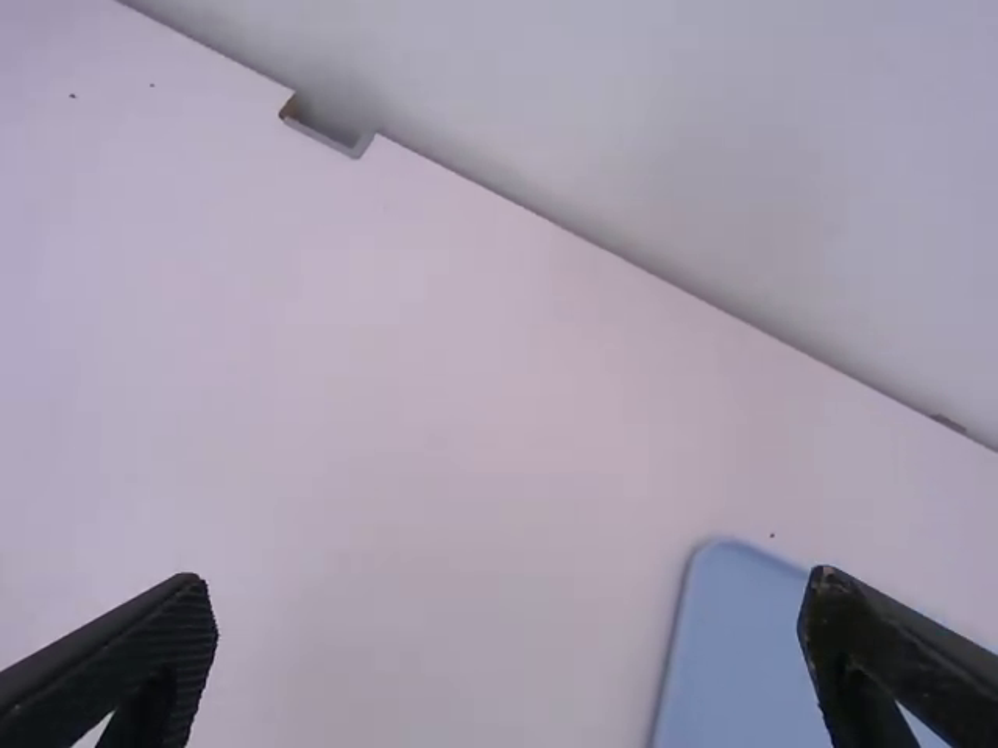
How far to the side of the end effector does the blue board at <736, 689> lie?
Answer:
Right 5.7 inches
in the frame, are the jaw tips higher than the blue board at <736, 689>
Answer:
Yes
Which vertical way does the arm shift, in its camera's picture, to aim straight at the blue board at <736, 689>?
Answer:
Down
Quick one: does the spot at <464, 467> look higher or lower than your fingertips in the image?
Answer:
Higher
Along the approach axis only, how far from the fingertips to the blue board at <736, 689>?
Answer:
7.3 inches
